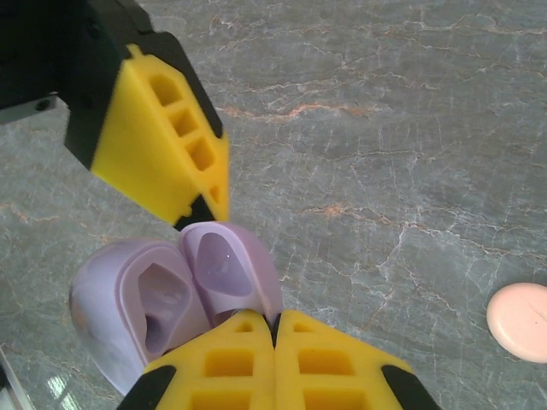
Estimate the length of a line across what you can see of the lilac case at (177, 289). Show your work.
True size ≈ 5.2 cm
Endpoints: (79, 337), (264, 247)
Apparent size = √((264 - 79)² + (337 - 247)²) = 206 px
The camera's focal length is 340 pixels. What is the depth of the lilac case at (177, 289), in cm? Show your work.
Depth = focal length × true size / apparent size = 340 × 5.2 / 206 = 8.6 cm
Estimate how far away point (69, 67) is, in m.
0.109
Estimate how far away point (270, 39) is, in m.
0.380
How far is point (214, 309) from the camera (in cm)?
9.0
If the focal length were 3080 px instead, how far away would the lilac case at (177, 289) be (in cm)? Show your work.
Depth = focal length × true size / apparent size = 3080 × 5.2 / 206 = 77.7 cm
